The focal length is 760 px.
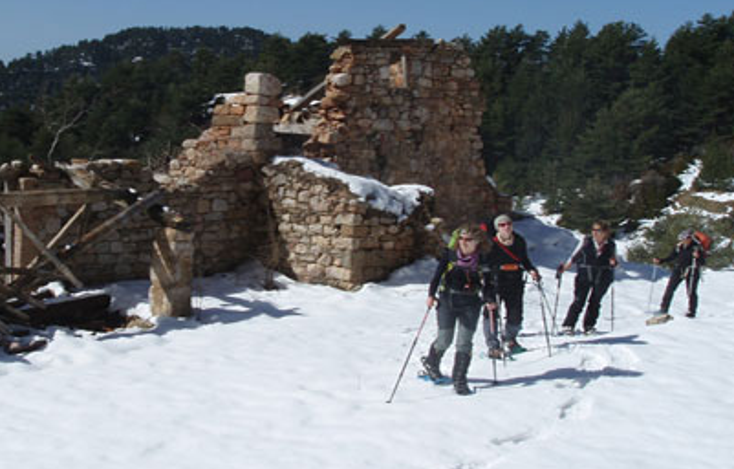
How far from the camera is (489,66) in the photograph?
48088 millimetres

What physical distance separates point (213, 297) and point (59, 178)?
2.68 m

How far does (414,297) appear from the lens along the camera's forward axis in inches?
419

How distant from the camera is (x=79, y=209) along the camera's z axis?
9.61 m

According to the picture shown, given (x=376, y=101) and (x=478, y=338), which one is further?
(x=376, y=101)

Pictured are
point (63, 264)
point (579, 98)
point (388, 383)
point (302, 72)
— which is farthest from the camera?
point (579, 98)

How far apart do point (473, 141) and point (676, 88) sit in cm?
3490

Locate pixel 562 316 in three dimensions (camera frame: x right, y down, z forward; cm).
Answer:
(250, 104, 1037)

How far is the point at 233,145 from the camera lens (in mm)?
12188

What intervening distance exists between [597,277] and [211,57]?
35020 millimetres

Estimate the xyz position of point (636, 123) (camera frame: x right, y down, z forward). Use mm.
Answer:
(13788, -5782, 41299)

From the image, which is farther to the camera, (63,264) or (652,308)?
(652,308)

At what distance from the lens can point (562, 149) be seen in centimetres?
4342

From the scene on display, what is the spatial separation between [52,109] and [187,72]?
13109mm

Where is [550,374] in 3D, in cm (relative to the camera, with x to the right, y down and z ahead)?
(165, 127, 734)

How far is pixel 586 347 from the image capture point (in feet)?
27.3

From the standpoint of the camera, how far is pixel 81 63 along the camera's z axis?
48.3 m

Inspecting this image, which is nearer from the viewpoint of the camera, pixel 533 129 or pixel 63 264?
pixel 63 264

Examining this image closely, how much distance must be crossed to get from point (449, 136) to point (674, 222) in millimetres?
17161

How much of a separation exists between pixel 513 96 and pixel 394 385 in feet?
138

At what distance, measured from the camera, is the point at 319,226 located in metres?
11.3

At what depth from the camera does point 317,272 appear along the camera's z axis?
37.0 ft

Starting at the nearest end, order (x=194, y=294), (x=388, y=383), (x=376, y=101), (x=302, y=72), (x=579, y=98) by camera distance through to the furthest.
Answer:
1. (x=388, y=383)
2. (x=194, y=294)
3. (x=376, y=101)
4. (x=302, y=72)
5. (x=579, y=98)
